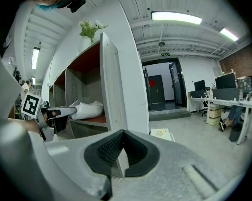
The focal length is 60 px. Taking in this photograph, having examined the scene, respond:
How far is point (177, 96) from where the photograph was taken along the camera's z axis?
2739 millimetres

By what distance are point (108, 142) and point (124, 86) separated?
9.47 inches

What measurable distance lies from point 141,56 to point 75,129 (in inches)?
120.64

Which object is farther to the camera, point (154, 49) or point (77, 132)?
point (154, 49)

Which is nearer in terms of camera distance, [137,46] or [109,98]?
[109,98]

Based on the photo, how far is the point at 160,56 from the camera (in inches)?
84.49

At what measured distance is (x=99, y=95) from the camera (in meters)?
0.324

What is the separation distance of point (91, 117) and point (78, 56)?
26.0 centimetres

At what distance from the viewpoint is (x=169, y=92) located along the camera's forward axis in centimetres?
310.9

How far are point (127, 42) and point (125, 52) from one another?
7.2 cm

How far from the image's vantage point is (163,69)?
120.65 inches

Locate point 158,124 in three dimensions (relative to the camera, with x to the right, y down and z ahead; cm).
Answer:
(113.5, 84.9, 196.9)

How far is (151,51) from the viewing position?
2087 millimetres

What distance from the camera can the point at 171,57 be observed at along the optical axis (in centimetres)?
220.0

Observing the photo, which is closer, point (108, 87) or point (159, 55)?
point (108, 87)

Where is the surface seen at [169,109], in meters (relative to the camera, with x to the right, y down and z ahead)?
(1.972, 0.407, 2.512)

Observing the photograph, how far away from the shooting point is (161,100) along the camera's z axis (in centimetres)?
335.2
